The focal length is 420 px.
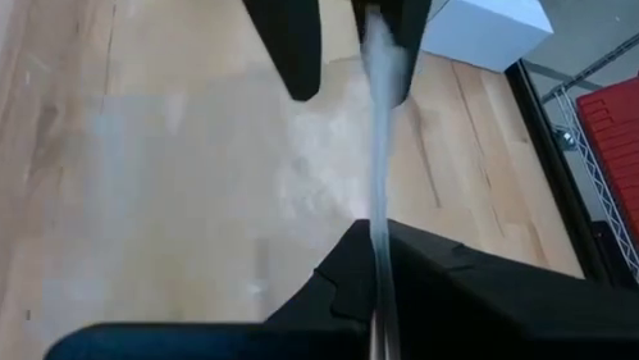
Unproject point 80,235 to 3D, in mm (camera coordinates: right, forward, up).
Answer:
(-138, 242, -32)

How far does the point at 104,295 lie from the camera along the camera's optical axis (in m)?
0.236

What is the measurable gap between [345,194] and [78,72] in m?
0.210

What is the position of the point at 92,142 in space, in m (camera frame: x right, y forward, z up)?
(-0.145, 0.267, 0.024)

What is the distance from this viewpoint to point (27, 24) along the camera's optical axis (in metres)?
0.279

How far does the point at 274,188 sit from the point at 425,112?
0.201 m

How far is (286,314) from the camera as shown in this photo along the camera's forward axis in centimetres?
6.0

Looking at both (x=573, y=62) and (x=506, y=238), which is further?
(x=573, y=62)

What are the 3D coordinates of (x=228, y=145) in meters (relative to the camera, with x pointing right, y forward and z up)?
(-0.067, 0.309, 0.026)

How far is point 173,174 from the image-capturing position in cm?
28.1

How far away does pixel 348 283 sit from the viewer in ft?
0.228

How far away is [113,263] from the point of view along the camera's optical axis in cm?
24.4

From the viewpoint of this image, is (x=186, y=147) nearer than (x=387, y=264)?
No

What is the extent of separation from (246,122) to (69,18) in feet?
0.471

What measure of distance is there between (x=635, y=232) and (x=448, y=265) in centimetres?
136.9

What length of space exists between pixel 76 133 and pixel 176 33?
11.6 cm

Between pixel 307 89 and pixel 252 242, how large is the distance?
0.641 feet

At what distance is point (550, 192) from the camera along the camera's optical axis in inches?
18.41

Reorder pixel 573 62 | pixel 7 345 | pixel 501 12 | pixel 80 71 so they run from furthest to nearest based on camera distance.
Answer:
pixel 573 62 → pixel 501 12 → pixel 80 71 → pixel 7 345

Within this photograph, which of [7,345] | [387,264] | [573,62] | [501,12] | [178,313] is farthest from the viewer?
[573,62]

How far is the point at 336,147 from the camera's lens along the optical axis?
35.4cm

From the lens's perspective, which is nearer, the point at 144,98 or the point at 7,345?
the point at 7,345

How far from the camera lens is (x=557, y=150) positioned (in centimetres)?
48.1
